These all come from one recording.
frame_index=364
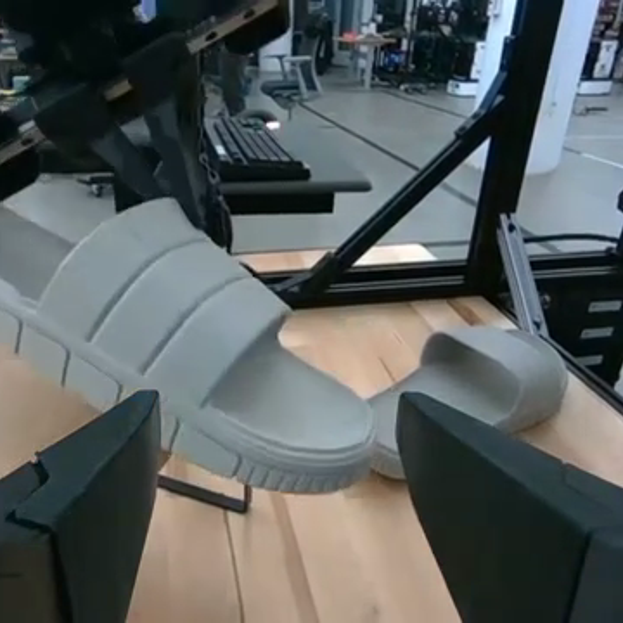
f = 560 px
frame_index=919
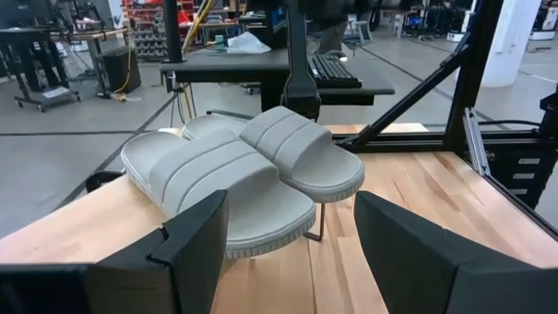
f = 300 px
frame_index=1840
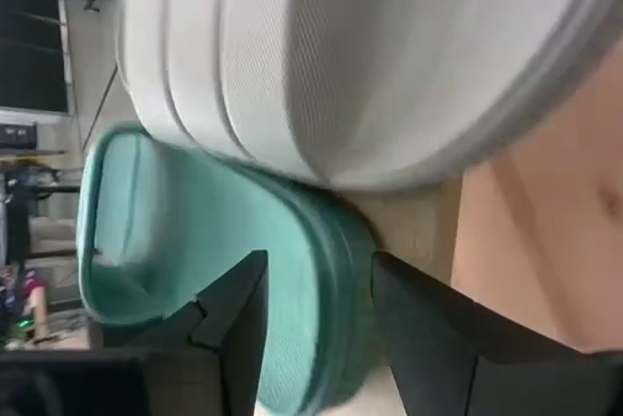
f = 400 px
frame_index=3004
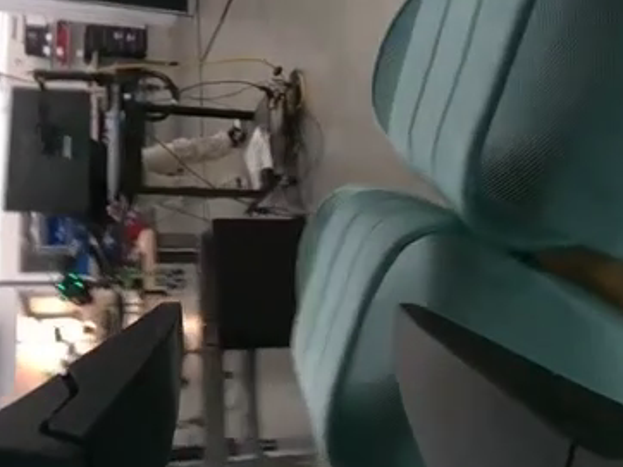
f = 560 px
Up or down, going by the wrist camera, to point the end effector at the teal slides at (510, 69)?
Shift up.
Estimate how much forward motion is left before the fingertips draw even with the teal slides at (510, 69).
About 56 millimetres.
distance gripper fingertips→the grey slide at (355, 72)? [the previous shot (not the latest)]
About 52 millimetres.
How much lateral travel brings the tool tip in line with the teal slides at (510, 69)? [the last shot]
Roughly 62 millimetres to the right.
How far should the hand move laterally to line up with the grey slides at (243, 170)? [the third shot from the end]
Approximately 30 millimetres to the left.
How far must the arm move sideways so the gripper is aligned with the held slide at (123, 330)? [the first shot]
Roughly 50 millimetres to the left for the held slide at (123, 330).
